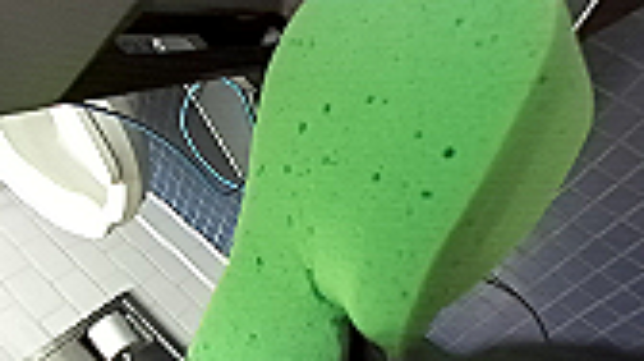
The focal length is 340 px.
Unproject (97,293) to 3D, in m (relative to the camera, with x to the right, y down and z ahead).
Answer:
(-0.619, 0.317, 0.958)

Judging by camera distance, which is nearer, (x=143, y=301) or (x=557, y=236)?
(x=557, y=236)

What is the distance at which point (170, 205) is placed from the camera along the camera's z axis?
1.216m

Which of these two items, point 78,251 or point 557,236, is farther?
point 78,251

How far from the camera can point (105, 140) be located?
565mm

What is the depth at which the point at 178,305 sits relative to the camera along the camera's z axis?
1.008m

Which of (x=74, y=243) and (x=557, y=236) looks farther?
(x=74, y=243)

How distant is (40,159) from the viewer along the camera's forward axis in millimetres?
758

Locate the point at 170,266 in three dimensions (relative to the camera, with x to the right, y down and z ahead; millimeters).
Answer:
(-463, 271, 1087)

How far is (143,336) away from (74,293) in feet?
0.778

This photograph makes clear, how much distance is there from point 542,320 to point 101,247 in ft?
3.970

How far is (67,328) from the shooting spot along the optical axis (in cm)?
87.4

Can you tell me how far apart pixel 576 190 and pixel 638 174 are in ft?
0.277

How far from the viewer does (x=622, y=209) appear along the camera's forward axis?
0.570 m

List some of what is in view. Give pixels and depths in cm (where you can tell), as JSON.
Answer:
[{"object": "dark tiled floor", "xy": [584, 240], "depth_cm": 60.9}, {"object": "thin blue cable", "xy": [182, 120]}, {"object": "paper roll holder", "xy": [109, 336], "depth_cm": 86.0}, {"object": "toilet", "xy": [67, 174], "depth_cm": 75.6}, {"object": "sponge", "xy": [412, 174]}]

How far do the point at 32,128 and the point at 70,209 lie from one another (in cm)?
26.6

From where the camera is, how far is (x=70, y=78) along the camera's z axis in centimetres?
14.1

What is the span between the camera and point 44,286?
92.8cm
